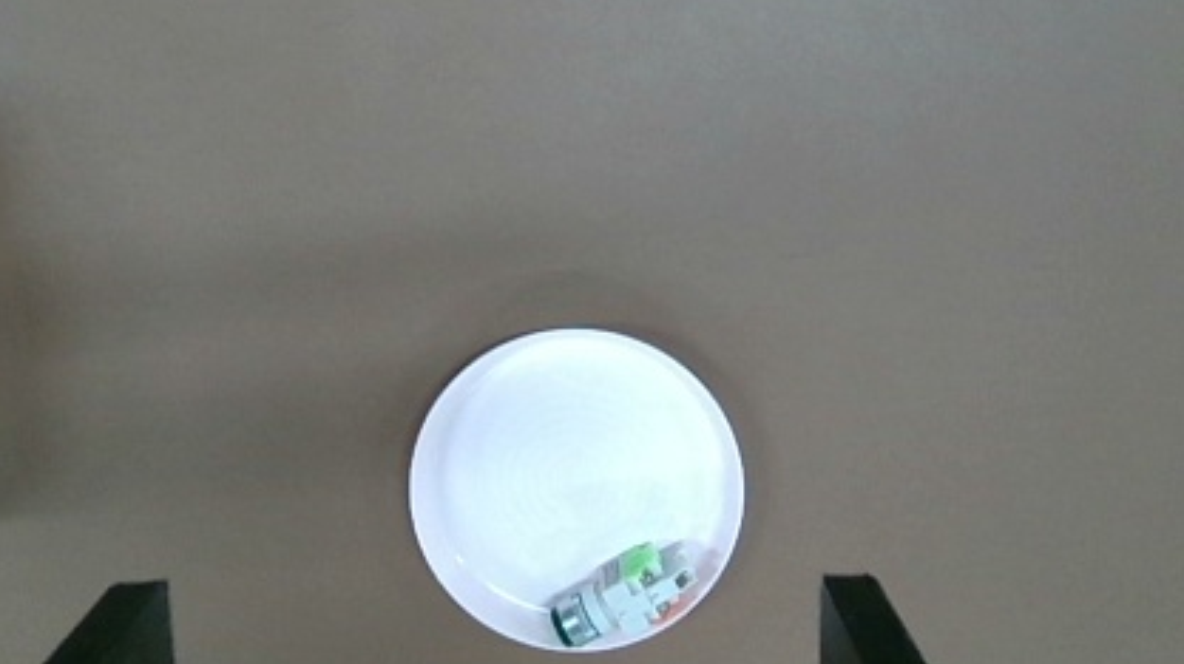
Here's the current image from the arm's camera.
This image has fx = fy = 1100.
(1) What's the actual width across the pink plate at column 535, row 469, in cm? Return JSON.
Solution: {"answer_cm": 18.6}
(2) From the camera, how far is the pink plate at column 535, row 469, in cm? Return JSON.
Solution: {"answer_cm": 61.6}
